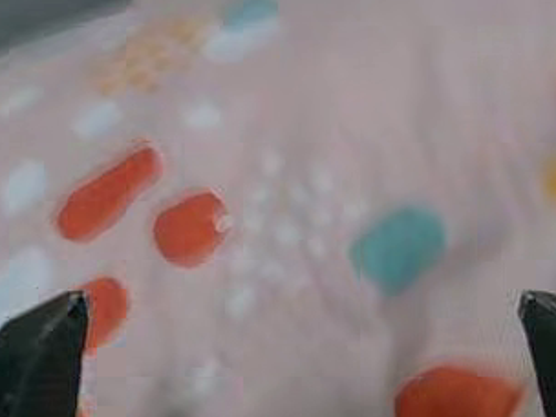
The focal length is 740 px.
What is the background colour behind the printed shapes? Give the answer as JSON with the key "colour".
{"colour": "pale pink"}

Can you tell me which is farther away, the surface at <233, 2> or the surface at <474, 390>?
the surface at <233, 2>

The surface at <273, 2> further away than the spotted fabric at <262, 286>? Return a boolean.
true

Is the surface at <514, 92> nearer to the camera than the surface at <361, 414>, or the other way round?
the surface at <361, 414>

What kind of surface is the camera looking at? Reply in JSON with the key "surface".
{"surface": "patterned cloth"}

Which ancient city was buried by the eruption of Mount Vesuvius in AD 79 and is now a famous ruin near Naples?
Pompeii

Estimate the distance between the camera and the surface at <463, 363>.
9.0 in

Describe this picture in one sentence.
A blurry close-up shows pale pink fabric printed with orange, teal, white and yellow blobs, with dark gripper fingertips at the lower left and right edges.

